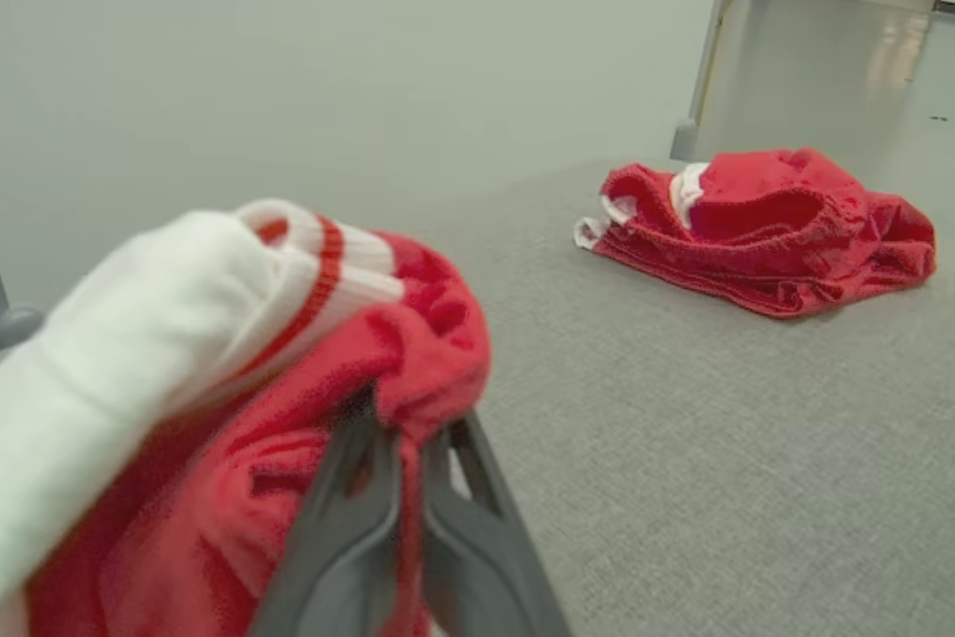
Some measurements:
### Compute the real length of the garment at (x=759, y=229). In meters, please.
0.187

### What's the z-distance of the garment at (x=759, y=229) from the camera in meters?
0.385

